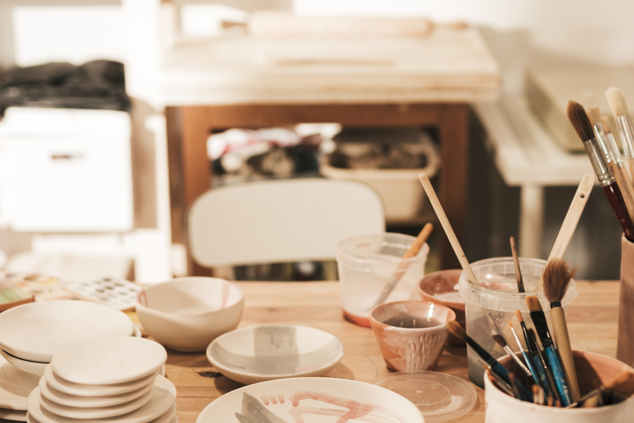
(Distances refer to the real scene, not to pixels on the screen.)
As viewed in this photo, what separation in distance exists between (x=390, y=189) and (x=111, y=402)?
47.1 inches

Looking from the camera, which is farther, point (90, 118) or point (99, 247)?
point (99, 247)

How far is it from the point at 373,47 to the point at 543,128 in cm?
45

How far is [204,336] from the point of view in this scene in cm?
90

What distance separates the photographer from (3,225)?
1.90m

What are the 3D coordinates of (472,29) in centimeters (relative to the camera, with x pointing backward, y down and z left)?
(-208, -48, -41)

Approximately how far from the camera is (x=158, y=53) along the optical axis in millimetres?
1851

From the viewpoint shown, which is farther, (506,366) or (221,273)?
(221,273)

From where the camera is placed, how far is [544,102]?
6.10 ft

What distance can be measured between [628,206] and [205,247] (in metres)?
0.84

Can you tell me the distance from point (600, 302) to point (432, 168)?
0.72 m

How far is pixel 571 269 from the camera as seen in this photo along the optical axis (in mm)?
704

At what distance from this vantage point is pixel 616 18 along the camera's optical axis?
209cm

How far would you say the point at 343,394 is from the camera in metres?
0.76

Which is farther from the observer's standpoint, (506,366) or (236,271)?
(236,271)

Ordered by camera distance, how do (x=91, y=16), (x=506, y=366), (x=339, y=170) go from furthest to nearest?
(x=91, y=16) > (x=339, y=170) > (x=506, y=366)

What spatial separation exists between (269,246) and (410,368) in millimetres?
681

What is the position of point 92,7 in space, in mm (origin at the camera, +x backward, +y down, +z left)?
(-2113, -547, 604)

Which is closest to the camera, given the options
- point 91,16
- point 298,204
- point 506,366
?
point 506,366

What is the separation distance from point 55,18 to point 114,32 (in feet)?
0.54

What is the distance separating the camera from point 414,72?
1.67 m

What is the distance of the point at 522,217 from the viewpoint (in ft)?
5.58

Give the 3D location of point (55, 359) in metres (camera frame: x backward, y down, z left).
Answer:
(-0.66, 0.13, 0.23)
